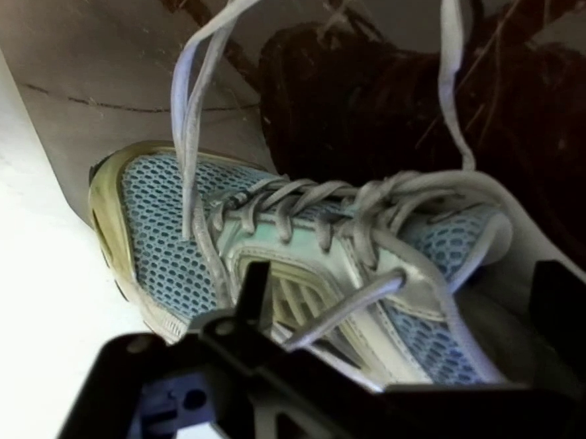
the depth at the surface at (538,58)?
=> 14.0 cm
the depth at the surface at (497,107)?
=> 15.9 cm
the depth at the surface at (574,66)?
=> 13.5 cm
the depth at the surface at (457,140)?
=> 17.8 cm
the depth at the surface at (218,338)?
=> 11.2 cm
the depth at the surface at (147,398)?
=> 9.9 cm
